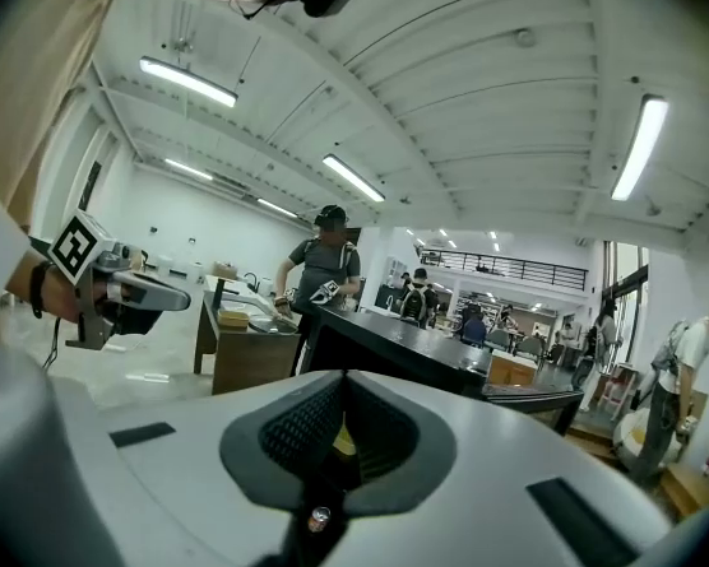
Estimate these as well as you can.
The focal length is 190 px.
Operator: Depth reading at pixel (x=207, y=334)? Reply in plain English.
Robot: Roughly 1.40 m from the viewpoint.
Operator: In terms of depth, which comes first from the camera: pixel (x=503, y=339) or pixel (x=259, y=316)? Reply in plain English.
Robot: That's pixel (x=259, y=316).
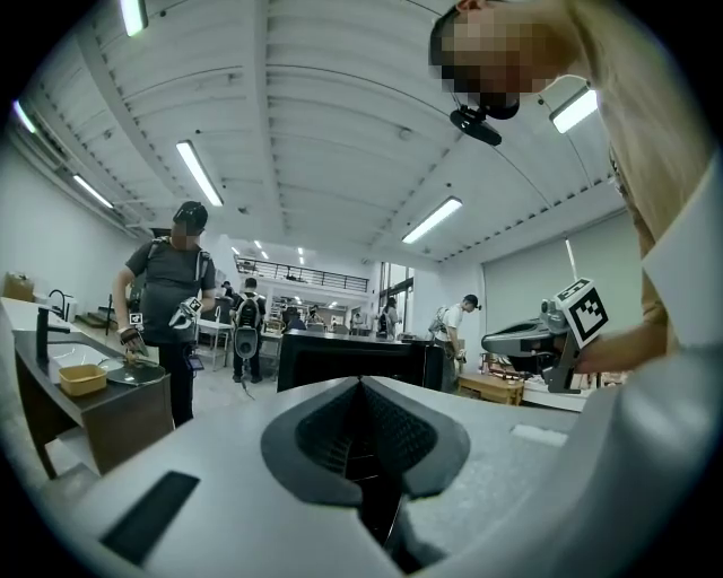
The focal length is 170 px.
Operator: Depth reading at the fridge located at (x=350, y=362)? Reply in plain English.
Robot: Roughly 0.41 m from the viewpoint.
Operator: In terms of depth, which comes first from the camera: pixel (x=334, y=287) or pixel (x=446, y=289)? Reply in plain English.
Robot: That's pixel (x=446, y=289).
